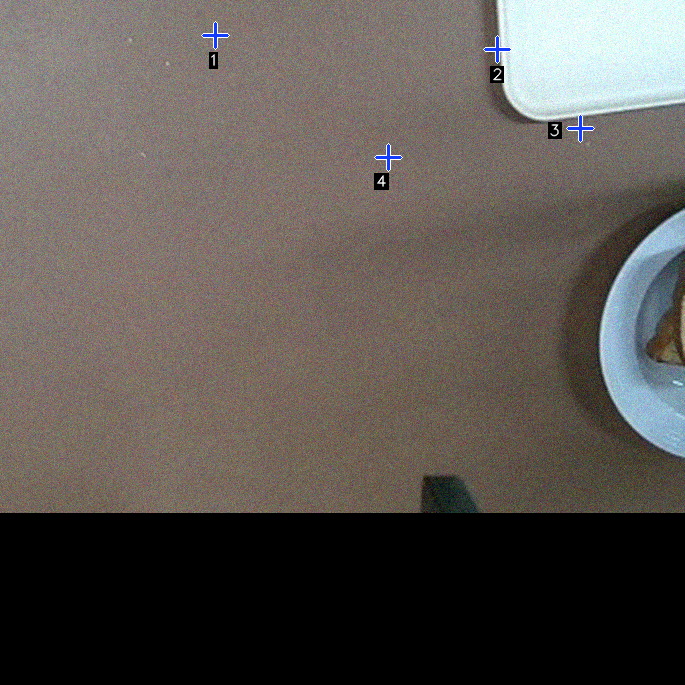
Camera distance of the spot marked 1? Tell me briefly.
Somewhere near 57.2 cm.
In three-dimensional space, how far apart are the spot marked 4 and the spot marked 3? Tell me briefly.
Somewhere around 15.1 cm.
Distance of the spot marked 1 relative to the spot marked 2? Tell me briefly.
Straight line: 21.3 cm.
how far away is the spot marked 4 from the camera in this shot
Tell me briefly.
Looks like 61.2 cm.
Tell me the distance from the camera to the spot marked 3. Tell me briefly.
Estimated at 63.1 cm.
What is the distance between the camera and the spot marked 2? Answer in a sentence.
It's 60.6 cm away.
